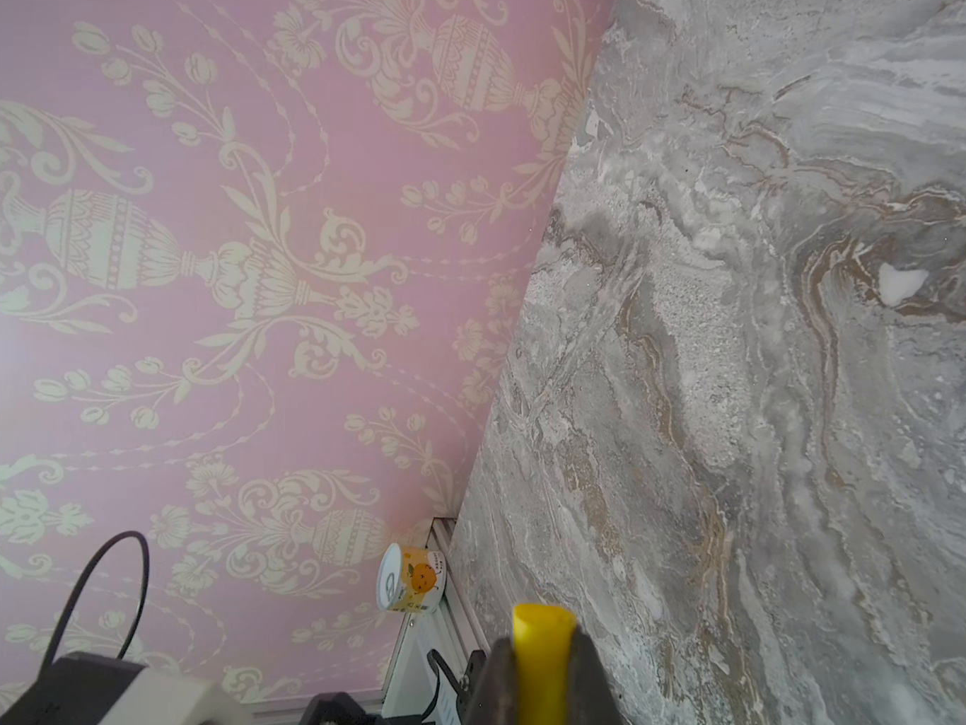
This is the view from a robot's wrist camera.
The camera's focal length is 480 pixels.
is the yellow pen cap at pixel (542, 684) farther from the camera than the small tub at pixel (410, 577) or closer? one word please
closer
Is the small tub at pixel (410, 577) narrower than 20 cm or not? Yes or no?
yes
